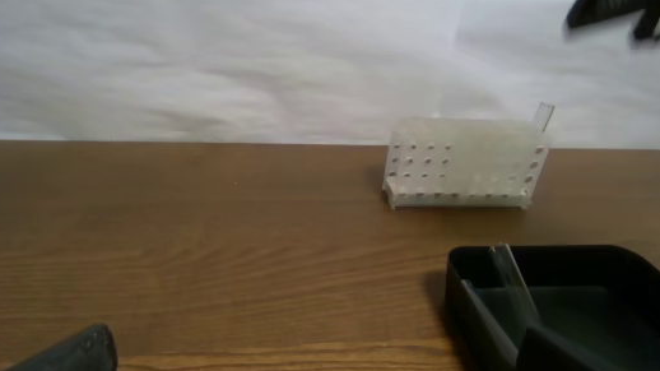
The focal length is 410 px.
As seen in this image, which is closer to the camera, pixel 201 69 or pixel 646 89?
pixel 201 69

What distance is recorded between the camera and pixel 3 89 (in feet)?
1.793

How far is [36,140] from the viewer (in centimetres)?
57.5

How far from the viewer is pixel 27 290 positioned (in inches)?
12.89

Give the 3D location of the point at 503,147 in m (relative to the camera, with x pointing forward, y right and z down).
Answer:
(0.483, 0.200, -0.044)

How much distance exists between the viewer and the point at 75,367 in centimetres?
8.0

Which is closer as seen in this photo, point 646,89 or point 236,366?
point 236,366

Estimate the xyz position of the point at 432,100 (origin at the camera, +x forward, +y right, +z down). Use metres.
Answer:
(0.641, 0.156, -0.130)

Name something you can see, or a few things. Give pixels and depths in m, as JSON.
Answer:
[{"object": "tray", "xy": [479, 315], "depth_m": 0.296}]

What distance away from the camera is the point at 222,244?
0.404 metres

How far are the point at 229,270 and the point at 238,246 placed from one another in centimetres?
3.8

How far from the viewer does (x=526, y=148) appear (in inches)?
19.14

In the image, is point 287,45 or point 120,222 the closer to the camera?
point 120,222

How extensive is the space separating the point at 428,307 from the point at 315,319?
0.099 m

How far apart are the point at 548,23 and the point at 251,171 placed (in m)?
0.475

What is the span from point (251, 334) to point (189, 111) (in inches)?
15.35

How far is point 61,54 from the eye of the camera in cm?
53.6

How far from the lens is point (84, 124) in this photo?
582 mm
